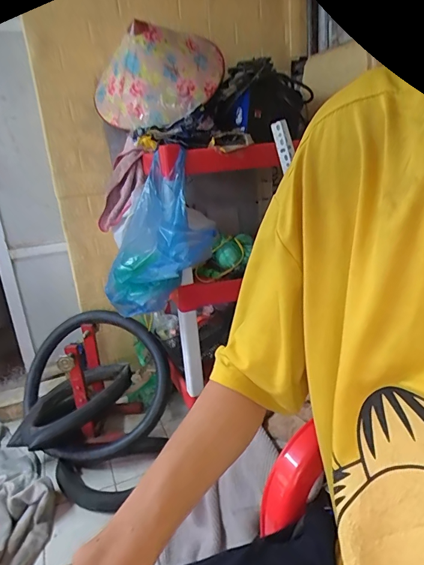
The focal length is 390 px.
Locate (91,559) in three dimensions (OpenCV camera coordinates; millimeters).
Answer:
(-82, 189, 266)

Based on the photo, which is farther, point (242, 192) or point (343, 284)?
point (242, 192)

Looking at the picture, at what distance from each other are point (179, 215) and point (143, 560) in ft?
2.539

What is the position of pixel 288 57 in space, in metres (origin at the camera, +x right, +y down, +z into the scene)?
(0.299, -0.877, 1.523)

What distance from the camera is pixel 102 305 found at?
1640 millimetres

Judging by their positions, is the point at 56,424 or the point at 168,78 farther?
the point at 56,424

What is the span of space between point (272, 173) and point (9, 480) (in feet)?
4.718

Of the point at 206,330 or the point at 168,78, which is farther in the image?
the point at 206,330

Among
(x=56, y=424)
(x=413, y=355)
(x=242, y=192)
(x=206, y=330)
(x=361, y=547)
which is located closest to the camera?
(x=413, y=355)

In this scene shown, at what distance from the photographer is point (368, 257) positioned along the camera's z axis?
25.8 cm

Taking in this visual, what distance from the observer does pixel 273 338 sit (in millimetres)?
362

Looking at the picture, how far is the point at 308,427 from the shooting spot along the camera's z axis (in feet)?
1.703

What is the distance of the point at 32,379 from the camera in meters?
1.403

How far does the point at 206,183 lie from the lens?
160.3 cm

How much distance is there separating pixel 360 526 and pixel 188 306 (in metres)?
0.848

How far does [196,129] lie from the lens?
1.036 metres

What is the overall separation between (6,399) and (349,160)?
1741 millimetres

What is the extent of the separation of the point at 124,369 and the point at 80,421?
9.13 inches

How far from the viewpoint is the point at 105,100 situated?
1157mm

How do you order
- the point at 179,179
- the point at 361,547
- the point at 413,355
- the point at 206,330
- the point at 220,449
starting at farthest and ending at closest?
the point at 206,330 → the point at 179,179 → the point at 220,449 → the point at 361,547 → the point at 413,355

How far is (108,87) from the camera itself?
3.731ft

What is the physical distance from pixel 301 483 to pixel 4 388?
5.215 feet

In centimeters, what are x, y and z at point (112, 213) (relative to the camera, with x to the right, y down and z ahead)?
(-30.8, -21.4, 120.2)
